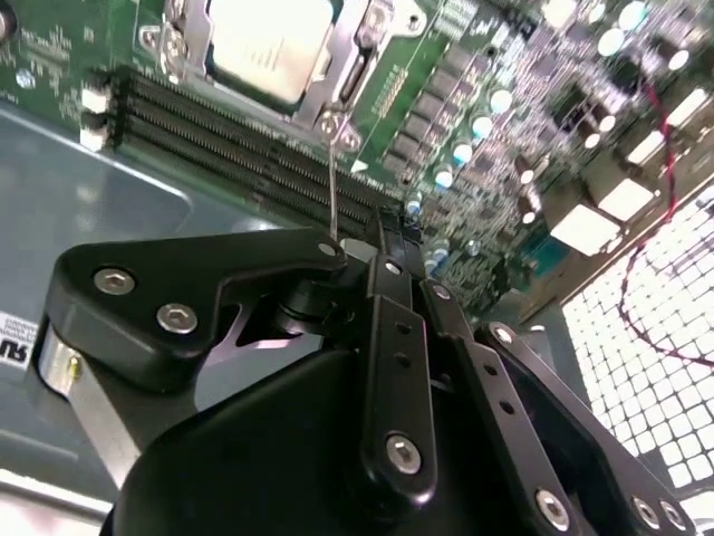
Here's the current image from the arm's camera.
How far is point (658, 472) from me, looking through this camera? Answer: Somewhere near 130 millimeters.
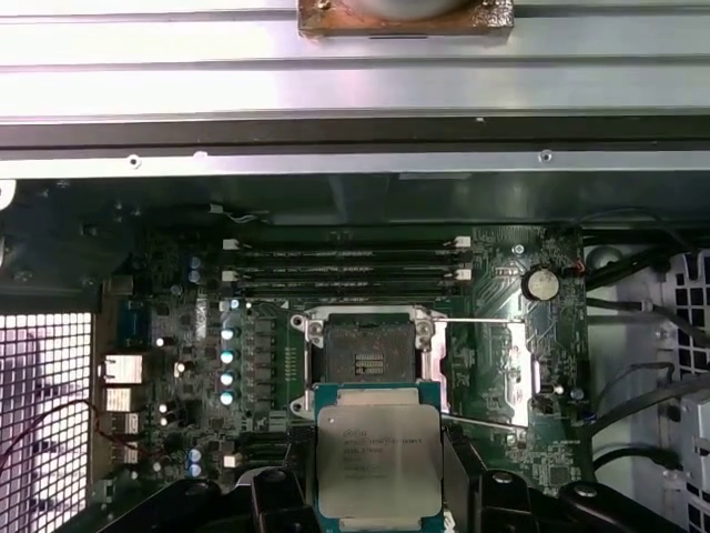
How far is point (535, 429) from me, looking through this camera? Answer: Somewhere near 283 millimeters.
